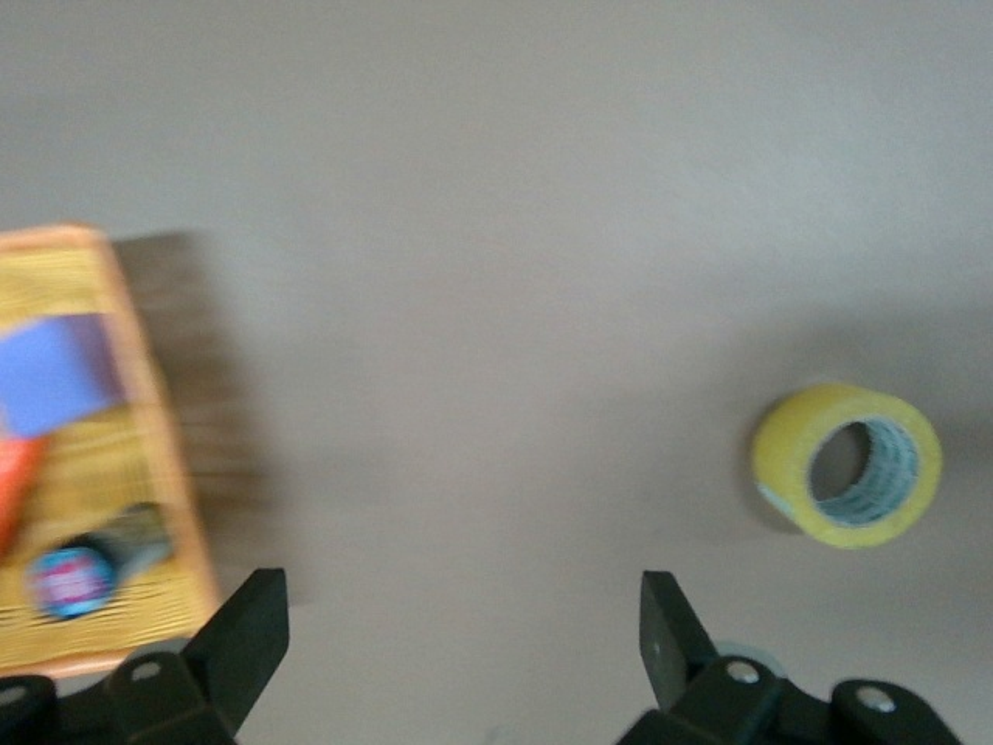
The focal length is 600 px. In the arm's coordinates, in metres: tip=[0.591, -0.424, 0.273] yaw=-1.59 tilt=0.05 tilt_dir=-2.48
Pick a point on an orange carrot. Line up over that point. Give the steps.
Orange carrot: pixel (19, 453)
Spot straight below the gripper: (474, 415)
Offset right in the picture ≈ -0.309 m
Offset up in the picture ≈ -0.013 m
Picture right, in the arm's axes = (cos(yaw), sin(yaw)) = (cos(-1.59), sin(-1.59)) = (-0.019, -1.000)
Picture up, in the arm's axes = (-sin(yaw), cos(yaw)) = (1.000, -0.019)
Move = offset right * picture right + offset up * picture up = -0.309 * (-0.019, -1.000) + (-0.013) * (1.000, -0.019) = (-0.007, 0.309) m
Target = tip + move = (0.591, -0.424) + (-0.007, 0.309) = (0.584, -0.115) m
Length of the move = sqrt((-0.007)^2 + 0.309^2) = 0.309 m
Lined up before moving (within 0.02 m)? 0.309 >= 0.02, so no
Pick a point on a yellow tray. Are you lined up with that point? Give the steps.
Yellow tray: pixel (115, 458)
Spot straight below the gripper: (474, 415)
Offset right in the picture ≈ -0.258 m
Offset up in the picture ≈ -0.023 m
Picture right, in the arm's axes = (cos(yaw), sin(yaw)) = (cos(-1.59), sin(-1.59)) = (-0.019, -1.000)
Picture up, in the arm's axes = (-sin(yaw), cos(yaw)) = (1.000, -0.019)
Move = offset right * picture right + offset up * picture up = -0.258 * (-0.019, -1.000) + (-0.023) * (1.000, -0.019) = (-0.018, 0.258) m
Target = tip + move = (0.591, -0.424) + (-0.018, 0.258) = (0.573, -0.166) m
Length of the move = sqrt((-0.018)^2 + 0.258^2) = 0.259 m
Lined up (within 0.02 m)? 0.259 >= 0.02, so no
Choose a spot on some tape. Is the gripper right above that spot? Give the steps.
Tape: pixel (891, 495)
Spot straight below the gripper: (474, 415)
Offset right in the picture ≈ 0.288 m
Offset up in the picture ≈ -0.057 m
Picture right, in the arm's axes = (cos(yaw), sin(yaw)) = (cos(-1.59), sin(-1.59)) = (-0.019, -1.000)
Picture up, in the arm's axes = (-sin(yaw), cos(yaw)) = (1.000, -0.019)
Move = offset right * picture right + offset up * picture up = 0.288 * (-0.019, -1.000) + (-0.057) * (1.000, -0.019) = (-0.062, -0.287) m
Target = tip + move = (0.591, -0.424) + (-0.062, -0.287) = (0.529, -0.711) m
Length of the move = sqrt((-0.062)^2 + (-0.287)^2) = 0.294 m
Lined up (within 0.02 m)? 0.294 >= 0.02, so no
